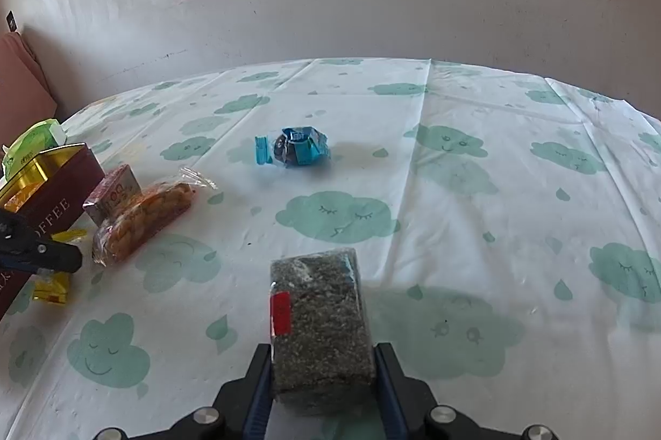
In the real world, how long is the dark speckled block? I need it in cm. Answer: 6.1 centimetres
What is the true 3D distance from the blue candy at (295, 148) to the yellow packet at (52, 287)? I need it in cm. Answer: 19.4 centimetres
What's the range from the camera to the yellow packet? I need it in cm. Answer: 16.5 centimetres
Work out how far the fried twists is from the camera's viewpoint. I need it in cm. Answer: 19.8 centimetres
need width of the dark speckled block
I need it in cm. Answer: 3.3 centimetres
